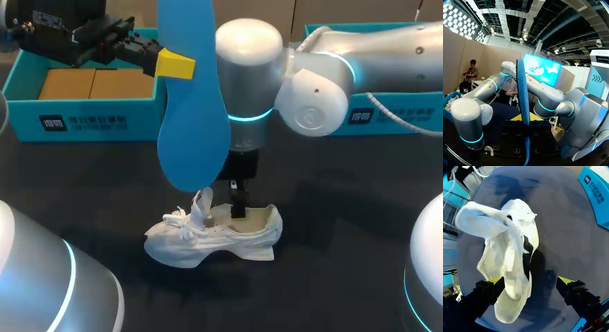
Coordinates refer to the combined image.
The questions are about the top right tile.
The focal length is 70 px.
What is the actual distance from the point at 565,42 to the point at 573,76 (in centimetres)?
363.6

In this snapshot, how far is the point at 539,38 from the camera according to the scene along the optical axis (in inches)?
217.81

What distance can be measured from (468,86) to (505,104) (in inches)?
64.13

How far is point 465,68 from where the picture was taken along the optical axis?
1810mm

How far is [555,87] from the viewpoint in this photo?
234.8 cm

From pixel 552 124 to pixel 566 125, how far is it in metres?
1.779

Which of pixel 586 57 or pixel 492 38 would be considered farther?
pixel 492 38

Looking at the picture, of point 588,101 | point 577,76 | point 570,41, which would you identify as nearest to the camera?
point 588,101

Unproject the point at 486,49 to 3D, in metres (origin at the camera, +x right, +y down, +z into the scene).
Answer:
(-1.441, -1.241, 2.201)

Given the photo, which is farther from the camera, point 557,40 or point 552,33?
point 557,40

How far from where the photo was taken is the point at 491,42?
5.997m

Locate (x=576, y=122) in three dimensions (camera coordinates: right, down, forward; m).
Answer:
(0.340, 0.267, 0.354)

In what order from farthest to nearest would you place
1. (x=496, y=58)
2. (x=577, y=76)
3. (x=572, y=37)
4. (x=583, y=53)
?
(x=583, y=53)
(x=572, y=37)
(x=577, y=76)
(x=496, y=58)

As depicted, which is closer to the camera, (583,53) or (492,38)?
(583,53)

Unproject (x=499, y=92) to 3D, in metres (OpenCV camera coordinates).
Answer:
(-0.640, 0.227, 1.680)

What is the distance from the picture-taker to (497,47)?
7.191 ft

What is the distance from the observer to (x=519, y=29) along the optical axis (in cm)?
460.6

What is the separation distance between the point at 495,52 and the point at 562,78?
2500 millimetres

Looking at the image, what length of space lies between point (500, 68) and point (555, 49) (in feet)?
20.508

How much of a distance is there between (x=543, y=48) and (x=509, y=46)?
3.490m

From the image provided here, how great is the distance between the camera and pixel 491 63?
225.6cm

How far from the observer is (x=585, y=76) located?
1972 millimetres

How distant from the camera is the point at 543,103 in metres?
0.375
